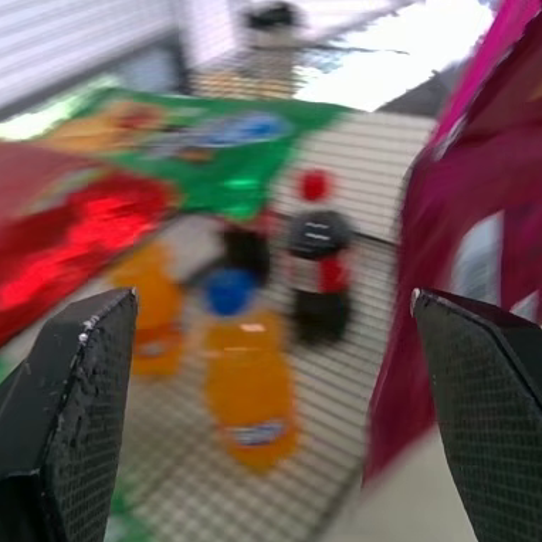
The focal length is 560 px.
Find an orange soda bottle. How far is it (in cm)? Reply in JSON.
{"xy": [250, 378], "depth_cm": 35.2}
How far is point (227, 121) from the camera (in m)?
0.328
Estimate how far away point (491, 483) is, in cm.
7.5
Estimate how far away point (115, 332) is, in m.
0.088
